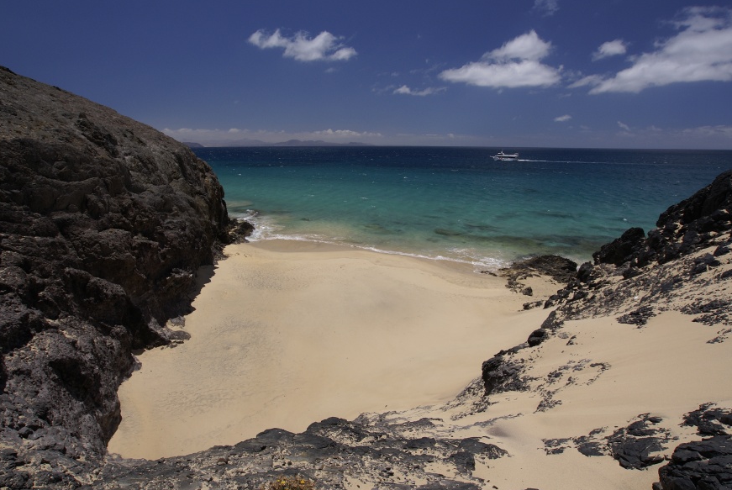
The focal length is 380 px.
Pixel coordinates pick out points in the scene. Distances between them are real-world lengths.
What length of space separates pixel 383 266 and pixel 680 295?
41.4 ft

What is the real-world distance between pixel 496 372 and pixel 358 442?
3.77m

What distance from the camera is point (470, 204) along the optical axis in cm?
3995

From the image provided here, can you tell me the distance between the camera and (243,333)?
12.5 meters

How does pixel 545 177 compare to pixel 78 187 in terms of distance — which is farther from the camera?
pixel 545 177

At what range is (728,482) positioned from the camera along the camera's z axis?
3252 millimetres

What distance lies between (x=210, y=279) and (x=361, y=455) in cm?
1230

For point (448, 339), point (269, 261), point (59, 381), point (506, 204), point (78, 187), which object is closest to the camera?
point (59, 381)

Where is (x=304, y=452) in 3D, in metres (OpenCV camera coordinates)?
(-0.80, 2.69, 5.07)

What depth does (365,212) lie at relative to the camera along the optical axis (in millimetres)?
35648

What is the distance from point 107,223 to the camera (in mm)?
10579

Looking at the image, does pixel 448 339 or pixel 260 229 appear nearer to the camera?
pixel 448 339

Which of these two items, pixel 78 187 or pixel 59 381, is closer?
pixel 59 381

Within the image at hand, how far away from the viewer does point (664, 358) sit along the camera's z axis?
6.36m

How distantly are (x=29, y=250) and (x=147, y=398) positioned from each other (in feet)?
13.6

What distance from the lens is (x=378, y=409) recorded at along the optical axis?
29.3 feet

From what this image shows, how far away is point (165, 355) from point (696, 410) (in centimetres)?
1121

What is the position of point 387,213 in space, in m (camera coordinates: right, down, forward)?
(1.90, -2.86, 34.91)

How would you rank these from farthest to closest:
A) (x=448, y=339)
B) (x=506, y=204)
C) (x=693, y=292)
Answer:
(x=506, y=204)
(x=448, y=339)
(x=693, y=292)

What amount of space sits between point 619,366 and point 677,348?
0.93 metres

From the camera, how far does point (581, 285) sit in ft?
42.2

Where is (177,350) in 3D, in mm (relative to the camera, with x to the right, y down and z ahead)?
(-5333, 2987, 10968)

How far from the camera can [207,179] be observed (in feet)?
65.2
